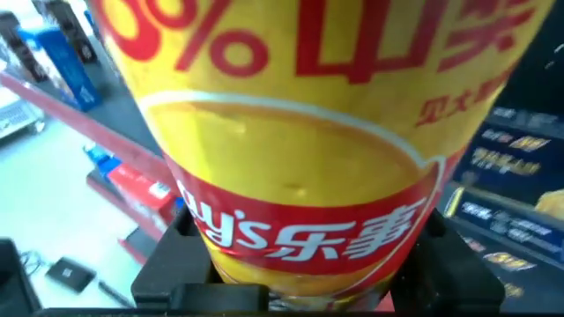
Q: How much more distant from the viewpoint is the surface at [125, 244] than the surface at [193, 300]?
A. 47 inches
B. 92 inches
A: A
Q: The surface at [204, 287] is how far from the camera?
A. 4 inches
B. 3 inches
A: B
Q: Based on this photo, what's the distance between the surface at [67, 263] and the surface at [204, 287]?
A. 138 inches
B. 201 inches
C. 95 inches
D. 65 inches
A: D
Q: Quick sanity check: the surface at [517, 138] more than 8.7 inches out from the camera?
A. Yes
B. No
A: A
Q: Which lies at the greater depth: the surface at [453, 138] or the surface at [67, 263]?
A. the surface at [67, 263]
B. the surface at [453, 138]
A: A
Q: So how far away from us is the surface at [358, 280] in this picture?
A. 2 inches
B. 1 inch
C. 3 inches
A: C
